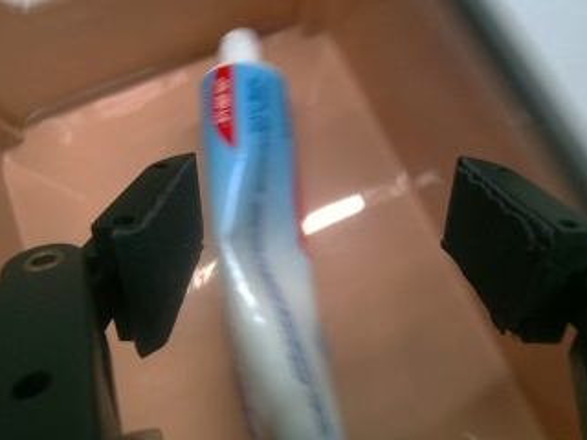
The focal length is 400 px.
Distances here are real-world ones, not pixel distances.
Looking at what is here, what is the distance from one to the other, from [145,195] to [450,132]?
0.11 m

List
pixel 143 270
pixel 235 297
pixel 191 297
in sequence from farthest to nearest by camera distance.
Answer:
1. pixel 191 297
2. pixel 235 297
3. pixel 143 270

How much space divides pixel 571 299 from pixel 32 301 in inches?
3.90

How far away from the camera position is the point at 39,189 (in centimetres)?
17.6

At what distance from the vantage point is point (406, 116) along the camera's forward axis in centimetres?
16.7

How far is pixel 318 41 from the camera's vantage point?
197mm

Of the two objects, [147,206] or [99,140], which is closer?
[147,206]

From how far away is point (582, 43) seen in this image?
202 millimetres

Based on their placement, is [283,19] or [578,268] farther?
[283,19]

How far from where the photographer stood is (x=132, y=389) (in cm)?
15.5

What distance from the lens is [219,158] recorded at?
0.464ft

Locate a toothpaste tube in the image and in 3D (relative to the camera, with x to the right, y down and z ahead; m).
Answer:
[265,239], at (-0.010, 0.007, 0.141)

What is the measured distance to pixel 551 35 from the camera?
0.666 ft

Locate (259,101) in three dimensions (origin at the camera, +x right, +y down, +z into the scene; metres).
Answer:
(-0.013, -0.044, 0.148)

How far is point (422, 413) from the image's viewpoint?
15.6cm

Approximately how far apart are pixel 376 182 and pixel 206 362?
0.347 ft

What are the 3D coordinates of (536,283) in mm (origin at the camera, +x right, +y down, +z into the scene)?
(49, 13, 79)

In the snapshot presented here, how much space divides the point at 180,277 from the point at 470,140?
0.11 meters
